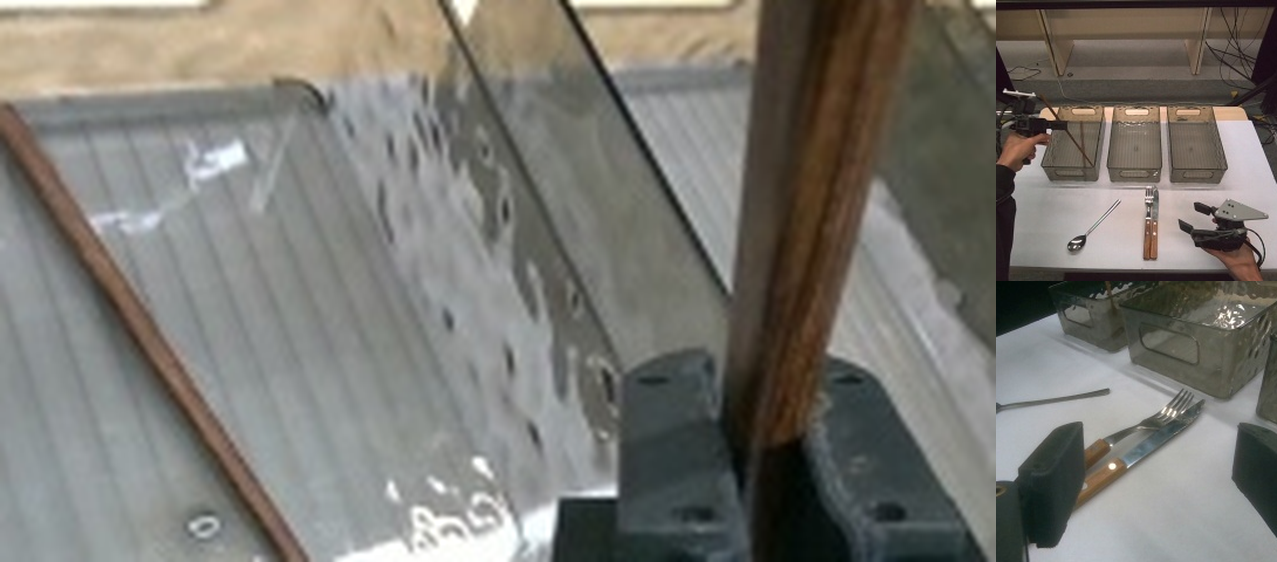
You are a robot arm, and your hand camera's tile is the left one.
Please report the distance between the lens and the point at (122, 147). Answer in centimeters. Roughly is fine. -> 31 cm.
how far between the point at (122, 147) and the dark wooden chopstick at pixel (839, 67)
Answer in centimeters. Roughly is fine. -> 28 cm.
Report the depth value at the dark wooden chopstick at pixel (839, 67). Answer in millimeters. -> 62 mm.
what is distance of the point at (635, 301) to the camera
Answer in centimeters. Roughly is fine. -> 29 cm.
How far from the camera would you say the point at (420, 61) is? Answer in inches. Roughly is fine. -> 12 in.
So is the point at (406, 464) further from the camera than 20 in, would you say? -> Nope.
